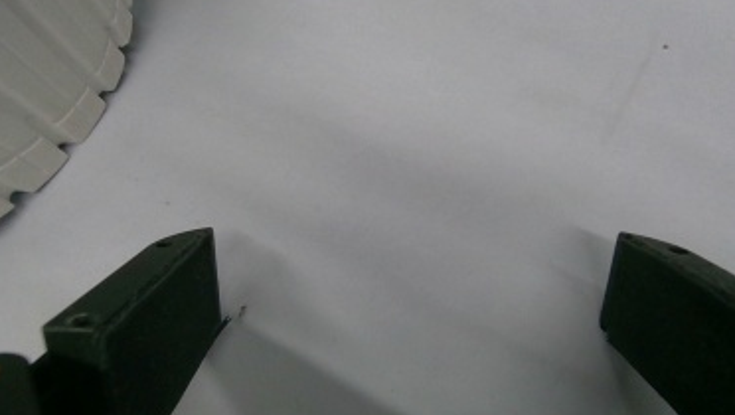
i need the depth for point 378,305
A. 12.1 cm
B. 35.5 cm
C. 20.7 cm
A. 12.1 cm
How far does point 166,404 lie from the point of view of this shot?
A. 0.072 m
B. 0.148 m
A. 0.072 m
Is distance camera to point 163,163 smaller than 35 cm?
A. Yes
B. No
A. Yes
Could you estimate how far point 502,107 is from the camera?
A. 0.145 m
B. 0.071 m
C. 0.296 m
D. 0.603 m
A. 0.145 m
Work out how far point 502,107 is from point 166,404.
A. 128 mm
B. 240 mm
A. 128 mm
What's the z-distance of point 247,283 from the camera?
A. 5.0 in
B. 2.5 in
A. 5.0 in
